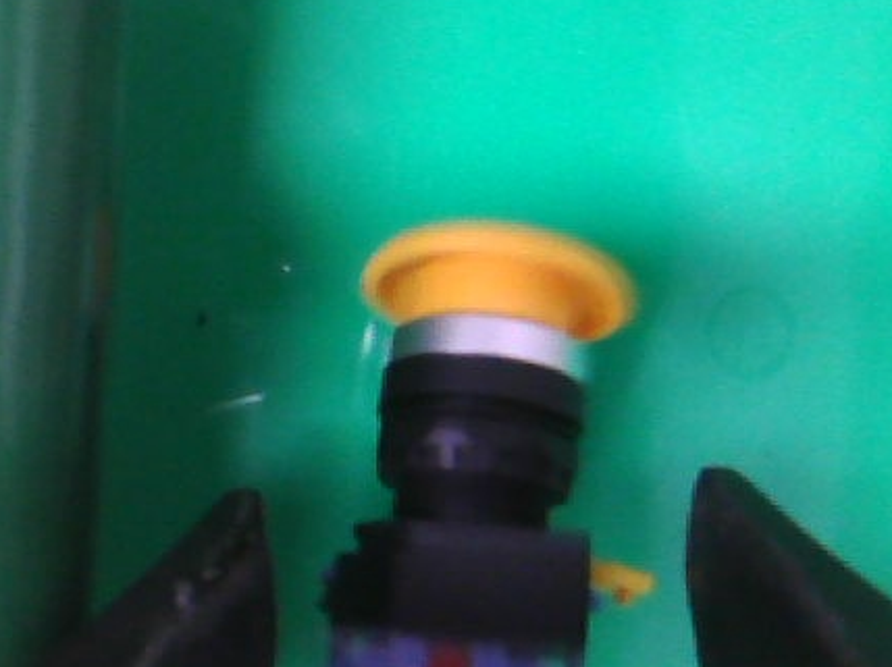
If the robot picked up the button located at (500, 281), it would carry it to the green belt located at (853, 117) by moving it to the right in the frame.
Pushing the green belt located at (853, 117) to the button located at (500, 281) moves it, in depth from the camera, closer
Vertical direction in the photo, the green belt located at (853, 117) to the button located at (500, 281): down.
